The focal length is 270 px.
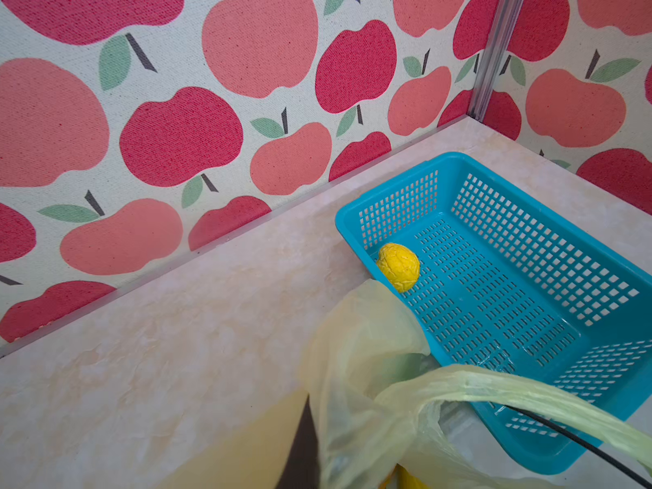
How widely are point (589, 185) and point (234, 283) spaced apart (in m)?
0.706

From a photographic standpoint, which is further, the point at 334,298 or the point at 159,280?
the point at 159,280

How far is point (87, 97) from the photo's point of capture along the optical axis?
35.1 centimetres

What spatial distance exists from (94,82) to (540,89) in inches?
32.62

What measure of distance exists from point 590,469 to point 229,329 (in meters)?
0.482

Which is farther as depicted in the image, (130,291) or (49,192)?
(130,291)

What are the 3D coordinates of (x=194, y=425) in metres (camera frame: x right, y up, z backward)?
(-0.179, -0.229, -0.374)

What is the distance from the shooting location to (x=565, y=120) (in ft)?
1.940

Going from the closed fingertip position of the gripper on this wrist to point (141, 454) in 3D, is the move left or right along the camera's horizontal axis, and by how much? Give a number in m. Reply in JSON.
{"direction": "left", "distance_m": 0.240}

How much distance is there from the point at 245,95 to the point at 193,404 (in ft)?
1.467

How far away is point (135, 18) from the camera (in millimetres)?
331

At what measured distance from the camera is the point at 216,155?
0.483 meters

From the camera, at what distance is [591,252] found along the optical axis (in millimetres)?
348

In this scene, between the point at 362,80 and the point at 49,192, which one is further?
the point at 362,80

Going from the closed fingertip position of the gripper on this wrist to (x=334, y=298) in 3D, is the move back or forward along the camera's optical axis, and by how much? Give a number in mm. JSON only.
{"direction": "forward", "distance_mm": 364}

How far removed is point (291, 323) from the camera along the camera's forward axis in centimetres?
44.3

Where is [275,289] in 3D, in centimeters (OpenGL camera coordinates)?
(-8.9, -7.2, -48.0)

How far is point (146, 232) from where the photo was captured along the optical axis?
501 mm

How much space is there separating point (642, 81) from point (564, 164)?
185 mm

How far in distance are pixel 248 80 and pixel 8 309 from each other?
539 mm

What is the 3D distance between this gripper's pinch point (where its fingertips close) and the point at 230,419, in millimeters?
352

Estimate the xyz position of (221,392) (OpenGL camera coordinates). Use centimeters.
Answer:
(-15.0, -19.7, -39.5)

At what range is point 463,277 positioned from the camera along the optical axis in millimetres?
452

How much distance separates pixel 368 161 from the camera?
68.1cm

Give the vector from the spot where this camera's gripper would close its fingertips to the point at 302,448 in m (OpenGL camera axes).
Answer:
(-0.004, 0.001, 0.025)

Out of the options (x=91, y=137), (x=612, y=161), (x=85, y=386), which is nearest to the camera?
(x=91, y=137)

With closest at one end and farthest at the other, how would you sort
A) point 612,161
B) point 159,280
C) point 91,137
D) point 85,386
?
point 91,137
point 85,386
point 159,280
point 612,161
